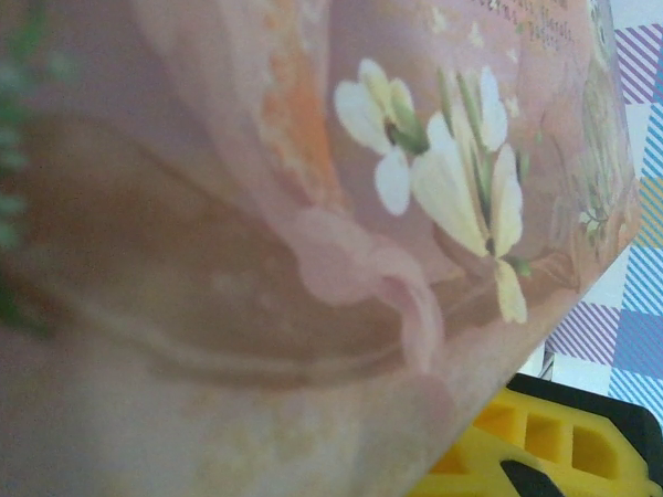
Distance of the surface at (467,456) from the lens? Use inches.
about 2.5 in
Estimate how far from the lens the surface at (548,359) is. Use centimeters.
about 63.2 cm
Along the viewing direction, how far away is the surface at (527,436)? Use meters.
about 0.108 m
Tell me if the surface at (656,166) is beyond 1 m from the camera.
no
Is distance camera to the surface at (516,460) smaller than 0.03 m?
no
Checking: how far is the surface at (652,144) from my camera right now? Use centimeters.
about 52.4 cm
